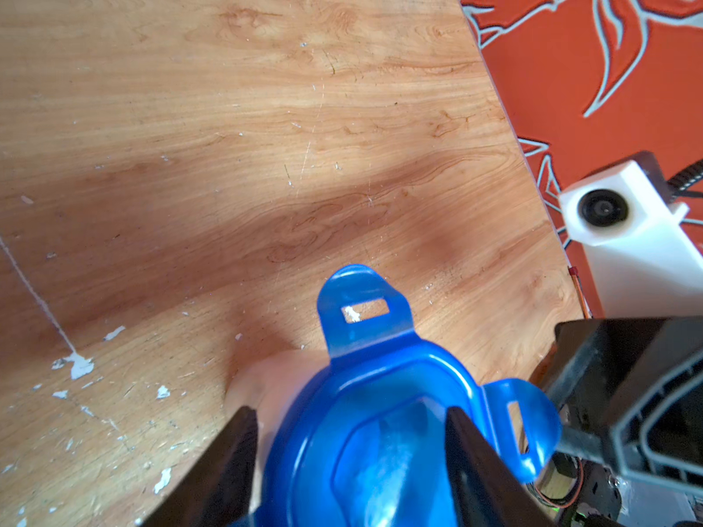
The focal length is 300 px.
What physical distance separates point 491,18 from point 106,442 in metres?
0.69

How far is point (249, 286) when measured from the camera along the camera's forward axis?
0.697ft

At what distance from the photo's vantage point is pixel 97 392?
0.17 metres

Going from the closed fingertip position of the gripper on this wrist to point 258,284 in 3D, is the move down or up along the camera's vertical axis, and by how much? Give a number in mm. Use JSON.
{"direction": "up", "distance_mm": 34}

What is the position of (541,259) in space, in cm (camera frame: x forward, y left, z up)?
(40.1, -25.9, 0.5)

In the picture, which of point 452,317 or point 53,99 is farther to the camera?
point 452,317

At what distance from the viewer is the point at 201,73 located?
223mm

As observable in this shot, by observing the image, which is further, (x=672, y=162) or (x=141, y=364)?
(x=672, y=162)

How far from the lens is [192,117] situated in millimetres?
214

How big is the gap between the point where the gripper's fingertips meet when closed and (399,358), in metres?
0.02

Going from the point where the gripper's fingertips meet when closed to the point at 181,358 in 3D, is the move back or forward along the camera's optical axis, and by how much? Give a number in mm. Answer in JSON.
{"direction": "forward", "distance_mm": 89}

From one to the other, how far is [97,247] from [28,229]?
0.101ft

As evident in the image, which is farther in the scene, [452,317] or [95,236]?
[452,317]

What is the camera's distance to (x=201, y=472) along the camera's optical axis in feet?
0.23

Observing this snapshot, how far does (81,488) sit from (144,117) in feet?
0.67

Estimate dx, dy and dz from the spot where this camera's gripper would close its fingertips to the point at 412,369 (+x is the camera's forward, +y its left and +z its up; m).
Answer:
(0.005, -0.020, 0.014)

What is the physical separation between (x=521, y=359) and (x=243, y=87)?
0.39m

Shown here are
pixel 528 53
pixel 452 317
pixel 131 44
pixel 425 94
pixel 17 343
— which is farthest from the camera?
pixel 528 53

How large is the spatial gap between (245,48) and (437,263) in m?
0.25

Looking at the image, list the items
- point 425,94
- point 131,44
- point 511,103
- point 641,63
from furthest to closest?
point 511,103, point 641,63, point 425,94, point 131,44

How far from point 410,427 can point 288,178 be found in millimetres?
198

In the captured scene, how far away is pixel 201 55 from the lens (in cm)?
22.6

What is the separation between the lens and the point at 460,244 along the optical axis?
32.8 cm

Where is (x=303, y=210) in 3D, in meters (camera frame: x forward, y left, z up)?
(0.243, 0.039, 0.041)

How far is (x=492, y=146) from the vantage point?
39.6cm

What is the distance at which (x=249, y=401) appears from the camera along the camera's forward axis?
0.529 ft

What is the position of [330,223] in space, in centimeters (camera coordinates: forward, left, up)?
(25.3, 1.8, 3.2)
